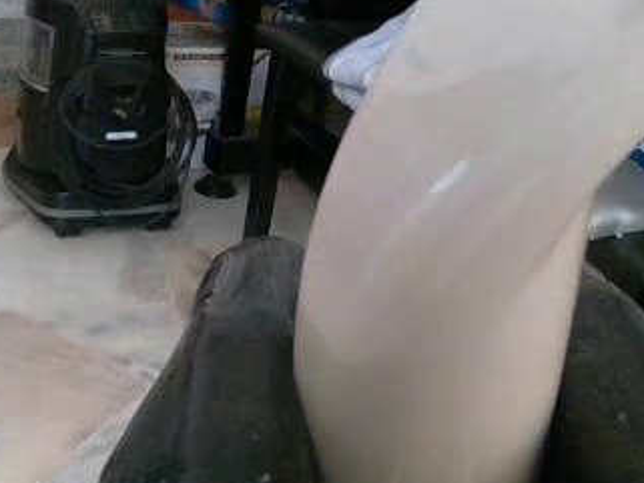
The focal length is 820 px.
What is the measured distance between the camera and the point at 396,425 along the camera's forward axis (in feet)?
0.200

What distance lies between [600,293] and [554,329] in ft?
0.052

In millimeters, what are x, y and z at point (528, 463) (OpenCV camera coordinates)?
(17, 18, 65)

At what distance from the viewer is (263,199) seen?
124.6 cm

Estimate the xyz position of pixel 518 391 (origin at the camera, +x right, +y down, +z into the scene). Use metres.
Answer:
(0.015, 0.011, 0.061)

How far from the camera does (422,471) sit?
62 millimetres

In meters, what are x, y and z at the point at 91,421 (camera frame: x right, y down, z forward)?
(-0.292, 0.228, 1.006)

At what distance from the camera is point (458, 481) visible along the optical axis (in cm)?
6.3

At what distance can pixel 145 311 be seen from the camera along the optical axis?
1.223 m

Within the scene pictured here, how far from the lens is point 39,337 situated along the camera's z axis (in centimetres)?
112.7

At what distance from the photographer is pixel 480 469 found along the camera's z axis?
63mm

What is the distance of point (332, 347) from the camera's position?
0.062 metres

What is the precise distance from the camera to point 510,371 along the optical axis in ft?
0.196
